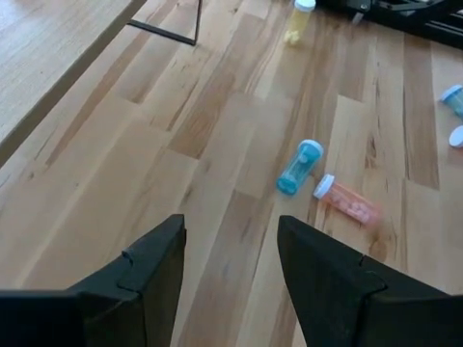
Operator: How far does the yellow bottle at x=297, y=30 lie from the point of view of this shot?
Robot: 44.0 cm
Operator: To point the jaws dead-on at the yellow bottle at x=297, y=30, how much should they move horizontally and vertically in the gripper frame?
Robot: right 11.5 cm / up 9.9 cm
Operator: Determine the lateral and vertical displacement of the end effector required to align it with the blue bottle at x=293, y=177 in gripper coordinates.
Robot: right 7.6 cm / down 5.5 cm
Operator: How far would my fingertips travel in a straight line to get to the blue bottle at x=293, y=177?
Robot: 22.5 cm
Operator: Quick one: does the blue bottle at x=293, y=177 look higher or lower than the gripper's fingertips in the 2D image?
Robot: higher
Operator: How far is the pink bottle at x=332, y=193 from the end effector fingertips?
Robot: 23.6 cm
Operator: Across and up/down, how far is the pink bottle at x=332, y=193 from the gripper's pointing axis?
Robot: right 11.4 cm / down 6.9 cm
